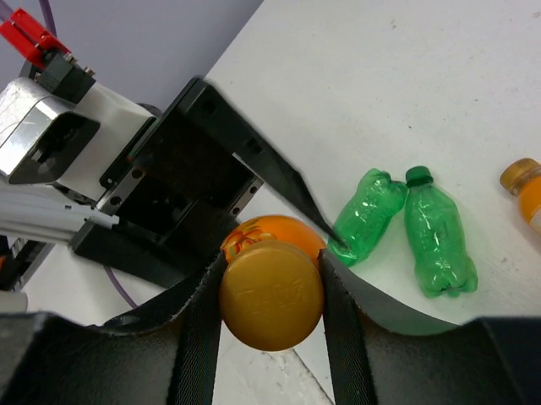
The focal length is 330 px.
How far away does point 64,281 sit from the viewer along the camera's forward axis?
2.581 ft

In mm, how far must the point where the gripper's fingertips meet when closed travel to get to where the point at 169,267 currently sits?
83

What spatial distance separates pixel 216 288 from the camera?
116 millimetres

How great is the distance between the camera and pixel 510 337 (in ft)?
0.107

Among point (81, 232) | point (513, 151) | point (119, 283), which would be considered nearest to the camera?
point (81, 232)

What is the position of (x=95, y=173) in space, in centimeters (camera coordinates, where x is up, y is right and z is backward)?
(1.9, -10.0, -18.2)

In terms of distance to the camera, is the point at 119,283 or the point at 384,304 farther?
the point at 119,283

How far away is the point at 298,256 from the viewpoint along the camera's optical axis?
122 mm

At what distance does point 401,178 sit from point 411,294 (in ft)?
0.499

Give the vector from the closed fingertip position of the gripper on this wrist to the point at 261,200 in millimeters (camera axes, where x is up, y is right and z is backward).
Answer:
(30, -25, -405)

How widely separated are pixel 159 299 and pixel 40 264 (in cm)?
98.8

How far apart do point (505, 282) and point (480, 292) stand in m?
0.027

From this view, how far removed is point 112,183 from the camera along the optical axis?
0.189 m

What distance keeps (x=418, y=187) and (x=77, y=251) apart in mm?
370

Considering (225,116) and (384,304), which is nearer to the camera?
(384,304)

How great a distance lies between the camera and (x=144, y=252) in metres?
0.191

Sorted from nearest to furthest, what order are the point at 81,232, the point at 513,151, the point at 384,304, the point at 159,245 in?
the point at 384,304, the point at 81,232, the point at 159,245, the point at 513,151

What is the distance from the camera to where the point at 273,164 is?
7.48 inches

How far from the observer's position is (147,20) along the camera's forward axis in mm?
625

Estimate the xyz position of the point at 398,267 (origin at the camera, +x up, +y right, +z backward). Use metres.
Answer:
(-0.075, 0.154, -0.421)

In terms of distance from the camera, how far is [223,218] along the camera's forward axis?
0.233 m

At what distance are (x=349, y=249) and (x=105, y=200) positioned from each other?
0.296 m

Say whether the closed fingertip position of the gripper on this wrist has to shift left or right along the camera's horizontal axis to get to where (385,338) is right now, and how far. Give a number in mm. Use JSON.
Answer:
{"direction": "right", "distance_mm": 21}

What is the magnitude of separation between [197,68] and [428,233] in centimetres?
61.3

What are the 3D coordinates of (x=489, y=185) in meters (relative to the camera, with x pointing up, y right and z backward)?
(0.027, 0.253, -0.394)

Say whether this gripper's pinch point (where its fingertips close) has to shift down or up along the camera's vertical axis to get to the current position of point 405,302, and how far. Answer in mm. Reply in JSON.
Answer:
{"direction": "down", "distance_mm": 99}

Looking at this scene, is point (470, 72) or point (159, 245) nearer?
point (159, 245)
